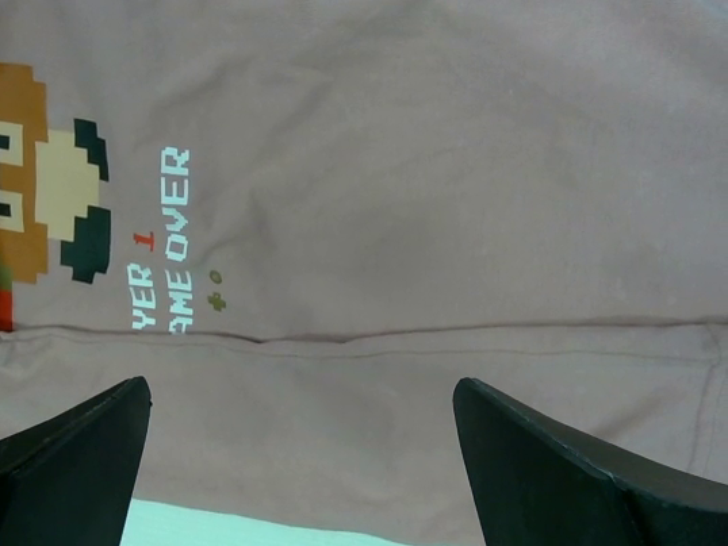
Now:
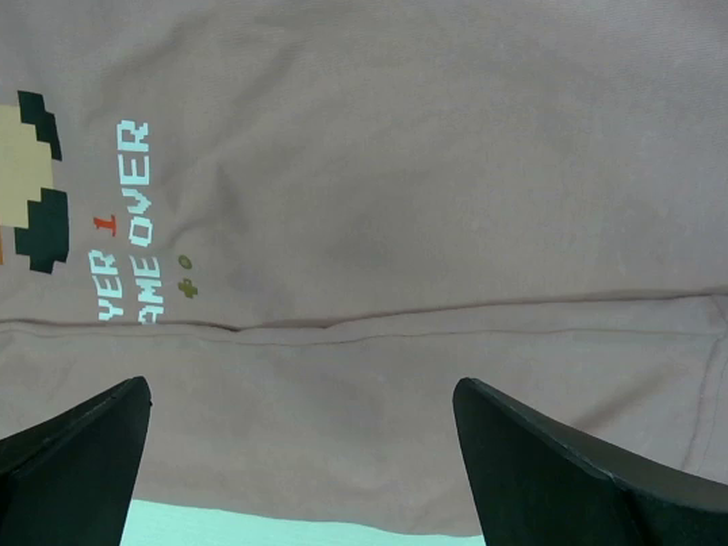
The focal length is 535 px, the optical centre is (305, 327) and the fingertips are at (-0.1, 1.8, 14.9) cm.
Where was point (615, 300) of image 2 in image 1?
[614, 325]
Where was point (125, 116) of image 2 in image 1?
[169, 144]
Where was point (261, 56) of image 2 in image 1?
[294, 94]
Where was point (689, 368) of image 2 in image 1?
[686, 392]
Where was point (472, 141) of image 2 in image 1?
[483, 175]
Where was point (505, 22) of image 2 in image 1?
[514, 71]
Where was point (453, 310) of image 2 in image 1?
[463, 330]
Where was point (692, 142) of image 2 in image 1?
[686, 182]
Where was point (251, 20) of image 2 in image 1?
[286, 63]
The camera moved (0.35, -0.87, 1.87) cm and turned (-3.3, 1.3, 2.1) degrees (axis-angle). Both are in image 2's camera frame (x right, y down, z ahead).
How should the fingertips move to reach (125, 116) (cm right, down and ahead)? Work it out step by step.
Same point in image 1: (169, 144)
Lens distortion: small, but there's too little parallax to triangulate reliably
Depth ≈ 22.9 cm
Right of the camera = (x − centre x) × depth ÷ focal length = (125 − 305) × 22.9 ÷ 535 = -7.7 cm
Down from the camera = (y − centre y) × depth ÷ focal length = (116 − 327) × 22.9 ÷ 535 = -9.0 cm
Offset = (right, down, depth) − fingertips = (-7.7, -9.0, 22.9) − (-0.1, 1.8, 14.9) = (-7.6, -10.8, 8.0) cm
If I closed now, would that point be between the fingertips? no
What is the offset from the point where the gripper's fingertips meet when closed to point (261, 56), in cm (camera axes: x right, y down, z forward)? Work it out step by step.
Same point in image 1: (294, 94)
Lens distortion: small
With the camera's turn undone = (294, 94) rotated by (3.3, -1.3, -2.1) degrees = (272, 57)
Shift in x = 272 − 261 = 11 px
Pixels from centre = 272 − 305 = -33 px
Depth = (focal length × move right − pixels from centre × move ahead) ÷ shift = (535 × 0.35 − (-33) × 1.87) ÷ 11 = (187.25 − (-61.71)) ÷ 11 = 248.96 ÷ 11 = 22.6 cm
Right of the camera ≈ -1.9 cm
Down from the camera ≈ -11.6 cm
Offset = (right, down, depth) − fingertips = (-1.9, -11.6, 22.6) − (-0.1, 1.8, 14.9) = (-1.8, -13.4, 7.7) cm
If I closed now, would that point be between the fingertips? no
